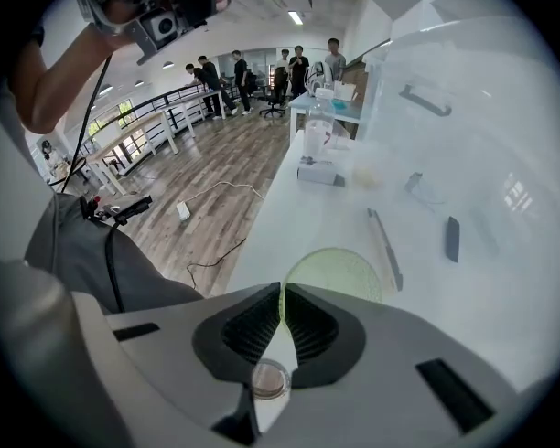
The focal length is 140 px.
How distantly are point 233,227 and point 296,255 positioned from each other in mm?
1050

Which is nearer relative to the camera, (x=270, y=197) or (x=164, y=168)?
(x=270, y=197)

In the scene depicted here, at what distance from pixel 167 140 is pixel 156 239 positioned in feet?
9.579

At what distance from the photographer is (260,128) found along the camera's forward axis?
2.404 m

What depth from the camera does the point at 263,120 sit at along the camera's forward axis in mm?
2674

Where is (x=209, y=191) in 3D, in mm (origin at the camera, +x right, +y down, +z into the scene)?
(-802, -363, 1443)

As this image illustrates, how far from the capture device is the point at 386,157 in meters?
0.398

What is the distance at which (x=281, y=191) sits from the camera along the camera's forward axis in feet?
1.046

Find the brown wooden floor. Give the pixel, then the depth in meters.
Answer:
[199,191], 1.449 meters

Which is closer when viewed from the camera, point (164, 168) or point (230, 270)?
point (230, 270)

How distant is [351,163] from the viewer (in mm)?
382

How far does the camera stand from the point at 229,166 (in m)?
1.687

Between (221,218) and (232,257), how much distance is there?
1.355ft

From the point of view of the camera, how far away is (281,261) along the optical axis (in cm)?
23.1

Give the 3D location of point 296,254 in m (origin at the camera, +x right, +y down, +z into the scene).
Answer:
(0.029, 0.054, 0.237)

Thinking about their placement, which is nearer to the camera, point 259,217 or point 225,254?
point 259,217

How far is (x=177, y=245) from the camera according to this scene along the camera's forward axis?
3.612 ft

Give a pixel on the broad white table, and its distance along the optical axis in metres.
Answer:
(354, 208), 0.287 metres

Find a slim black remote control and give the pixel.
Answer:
(452, 238)

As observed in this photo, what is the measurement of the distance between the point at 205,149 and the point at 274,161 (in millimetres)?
1305
